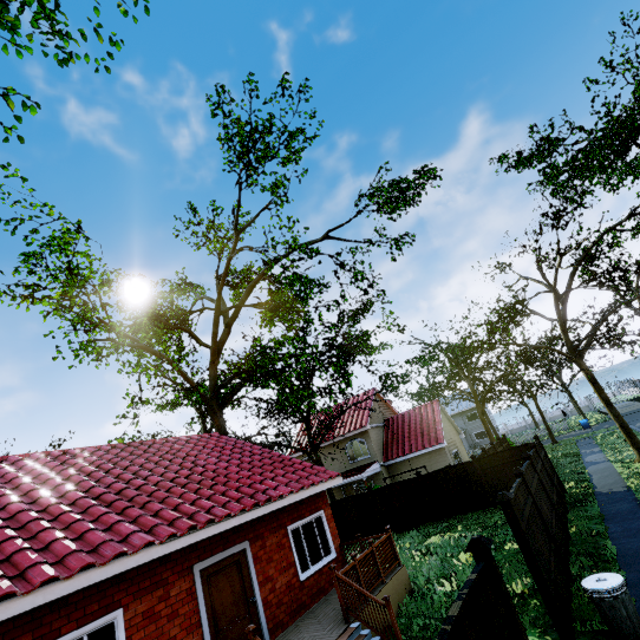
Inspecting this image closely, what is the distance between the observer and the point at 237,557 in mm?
9269

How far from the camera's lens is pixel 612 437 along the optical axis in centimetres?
2809

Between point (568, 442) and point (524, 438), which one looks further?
point (524, 438)

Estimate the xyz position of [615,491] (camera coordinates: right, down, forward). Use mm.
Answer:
(11502, 6692, 14721)

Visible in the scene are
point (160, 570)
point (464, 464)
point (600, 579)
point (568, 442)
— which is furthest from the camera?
point (568, 442)

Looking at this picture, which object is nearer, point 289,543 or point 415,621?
point 415,621

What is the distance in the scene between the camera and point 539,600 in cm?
845

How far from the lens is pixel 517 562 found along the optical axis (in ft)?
35.0

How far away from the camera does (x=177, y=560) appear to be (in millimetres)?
8033

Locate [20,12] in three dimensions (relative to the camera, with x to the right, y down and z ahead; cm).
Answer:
(-787, -808, 993)

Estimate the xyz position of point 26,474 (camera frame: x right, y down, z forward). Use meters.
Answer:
(-7.38, 3.88, 9.45)

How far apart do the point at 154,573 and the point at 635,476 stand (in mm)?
18266

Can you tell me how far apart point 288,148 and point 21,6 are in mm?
12592

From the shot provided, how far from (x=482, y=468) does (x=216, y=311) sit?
57.9 ft

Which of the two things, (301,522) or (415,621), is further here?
(301,522)

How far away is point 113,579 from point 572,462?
25.6 metres

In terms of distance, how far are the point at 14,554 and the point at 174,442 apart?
8247 mm

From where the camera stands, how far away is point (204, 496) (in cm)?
964

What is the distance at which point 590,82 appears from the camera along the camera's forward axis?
1053 inches

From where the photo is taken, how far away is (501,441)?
86.1 ft

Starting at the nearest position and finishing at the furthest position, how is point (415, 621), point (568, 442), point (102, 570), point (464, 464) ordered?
point (102, 570) → point (415, 621) → point (464, 464) → point (568, 442)

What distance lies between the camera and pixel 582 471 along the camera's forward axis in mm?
20116

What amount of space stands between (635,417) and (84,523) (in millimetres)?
45025
